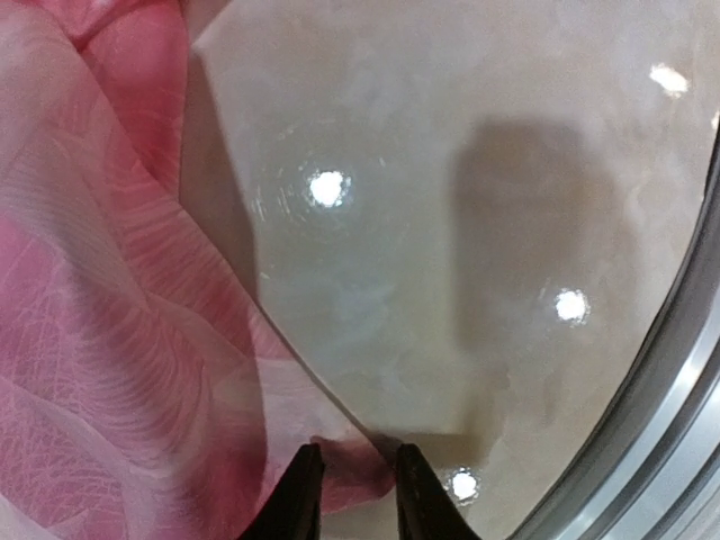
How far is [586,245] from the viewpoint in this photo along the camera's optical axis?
78 mm

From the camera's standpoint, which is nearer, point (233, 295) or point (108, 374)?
point (108, 374)

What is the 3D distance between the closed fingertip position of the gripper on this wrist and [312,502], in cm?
2.0

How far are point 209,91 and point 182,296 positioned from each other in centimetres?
5.3

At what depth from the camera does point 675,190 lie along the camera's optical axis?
7.1 centimetres

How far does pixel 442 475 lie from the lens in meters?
0.09

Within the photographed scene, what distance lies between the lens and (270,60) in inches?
3.28

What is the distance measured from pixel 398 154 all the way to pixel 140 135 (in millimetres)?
67

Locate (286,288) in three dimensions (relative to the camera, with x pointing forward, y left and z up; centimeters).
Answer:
(9.2, 1.7, -0.6)

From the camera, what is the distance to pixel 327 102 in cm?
8.3

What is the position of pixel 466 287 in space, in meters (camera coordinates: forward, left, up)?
(0.084, -0.025, -0.005)

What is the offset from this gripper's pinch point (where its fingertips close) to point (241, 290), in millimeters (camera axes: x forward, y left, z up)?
(0, 29, 46)

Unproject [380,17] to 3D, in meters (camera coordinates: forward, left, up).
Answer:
(0.077, -0.006, 0.058)

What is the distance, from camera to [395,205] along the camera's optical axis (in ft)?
0.28

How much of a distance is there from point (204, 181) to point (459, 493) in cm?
11.0

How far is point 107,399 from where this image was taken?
0.07 m

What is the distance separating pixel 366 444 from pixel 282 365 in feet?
0.10

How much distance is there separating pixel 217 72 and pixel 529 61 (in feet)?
0.25

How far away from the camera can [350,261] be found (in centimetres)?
8.8

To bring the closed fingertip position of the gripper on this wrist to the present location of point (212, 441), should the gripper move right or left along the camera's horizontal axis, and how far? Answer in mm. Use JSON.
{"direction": "left", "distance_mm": 38}

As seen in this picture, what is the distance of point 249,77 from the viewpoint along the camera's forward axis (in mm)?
85

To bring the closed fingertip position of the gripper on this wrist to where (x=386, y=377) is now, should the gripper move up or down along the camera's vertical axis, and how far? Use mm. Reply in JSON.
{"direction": "up", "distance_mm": 25}
